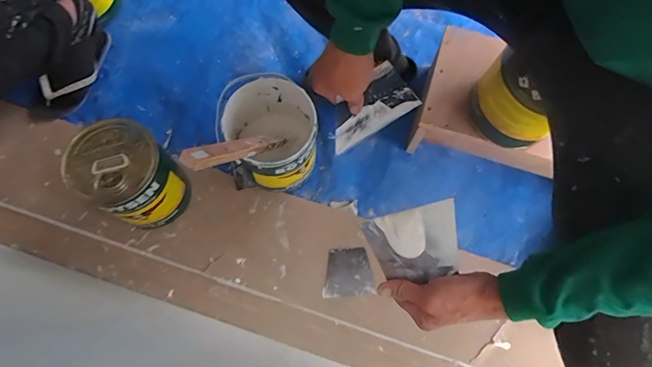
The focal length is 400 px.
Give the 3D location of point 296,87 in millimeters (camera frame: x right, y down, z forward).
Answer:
(-57, -185, 776)

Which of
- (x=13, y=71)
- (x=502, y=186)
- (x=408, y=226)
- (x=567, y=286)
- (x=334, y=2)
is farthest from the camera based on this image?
(x=502, y=186)

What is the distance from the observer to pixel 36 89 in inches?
35.68

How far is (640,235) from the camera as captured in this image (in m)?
0.342

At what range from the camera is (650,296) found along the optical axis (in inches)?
12.84

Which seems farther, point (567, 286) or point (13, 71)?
point (13, 71)

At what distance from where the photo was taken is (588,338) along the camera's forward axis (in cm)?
46.7

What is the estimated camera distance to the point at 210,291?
84.0 centimetres

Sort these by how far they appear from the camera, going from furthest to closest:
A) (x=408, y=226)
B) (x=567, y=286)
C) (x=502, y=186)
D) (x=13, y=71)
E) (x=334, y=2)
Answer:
(x=502, y=186)
(x=13, y=71)
(x=408, y=226)
(x=334, y=2)
(x=567, y=286)

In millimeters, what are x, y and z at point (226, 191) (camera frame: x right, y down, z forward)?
(-220, 19, 893)

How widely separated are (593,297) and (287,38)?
2.782ft

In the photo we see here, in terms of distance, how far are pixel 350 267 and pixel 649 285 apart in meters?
0.576

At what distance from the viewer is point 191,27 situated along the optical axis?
0.995 m

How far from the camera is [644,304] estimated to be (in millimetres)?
330

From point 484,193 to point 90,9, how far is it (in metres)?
0.982

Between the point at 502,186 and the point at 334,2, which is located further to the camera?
the point at 502,186

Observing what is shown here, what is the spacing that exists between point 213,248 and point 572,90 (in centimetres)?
70.6

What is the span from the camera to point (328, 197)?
89.8 centimetres

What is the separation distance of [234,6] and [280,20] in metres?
0.124

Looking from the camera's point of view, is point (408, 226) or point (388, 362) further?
point (388, 362)

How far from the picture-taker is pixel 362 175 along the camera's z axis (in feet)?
2.956

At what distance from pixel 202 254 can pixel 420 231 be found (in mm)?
547

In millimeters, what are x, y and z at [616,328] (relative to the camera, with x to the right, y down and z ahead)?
(324, 162, 449)
